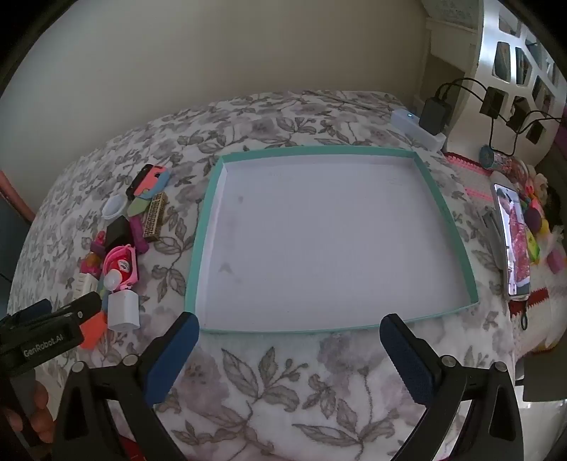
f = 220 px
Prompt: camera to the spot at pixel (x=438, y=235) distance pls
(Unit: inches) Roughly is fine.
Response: Approx. 9 in

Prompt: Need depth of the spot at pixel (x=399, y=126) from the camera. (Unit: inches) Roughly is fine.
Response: Approx. 13 in

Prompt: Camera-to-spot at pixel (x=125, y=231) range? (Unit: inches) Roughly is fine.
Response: Approx. 10 in

